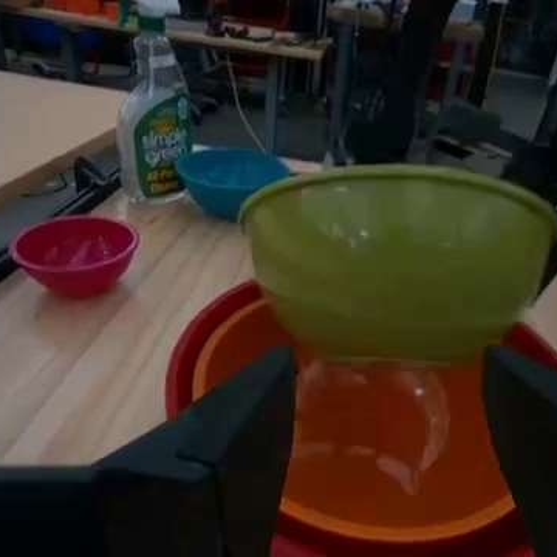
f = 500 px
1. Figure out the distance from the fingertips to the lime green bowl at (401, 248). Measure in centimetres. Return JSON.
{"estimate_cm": 10.3}
